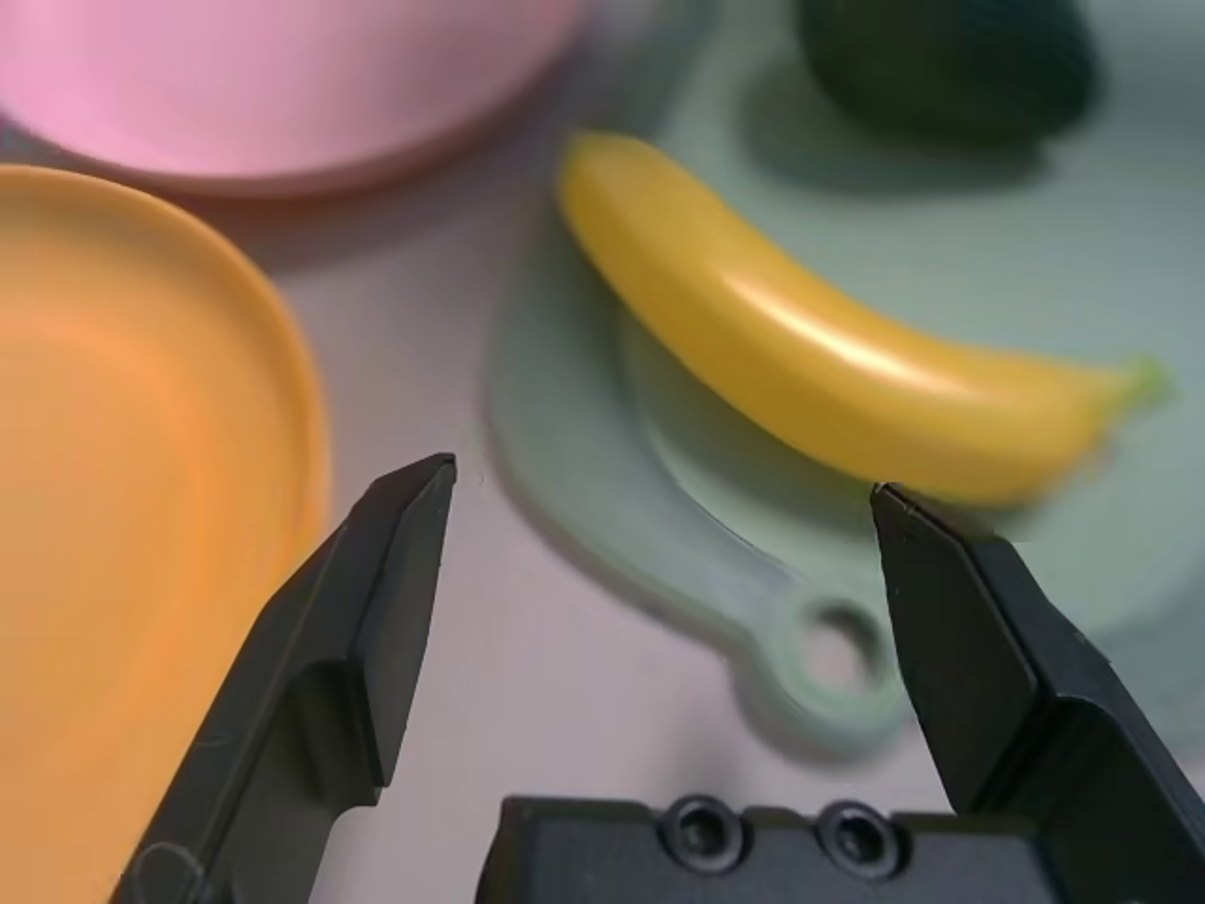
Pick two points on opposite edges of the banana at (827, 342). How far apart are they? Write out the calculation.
True size ≈ 12.9 cm
Edge pixels: (574, 234), (1088, 455)
Size in pixels = √((1088 − 574)² + (455 − 234)²) = 559 px
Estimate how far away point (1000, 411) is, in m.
0.16
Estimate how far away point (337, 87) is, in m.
0.24
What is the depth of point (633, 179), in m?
0.18
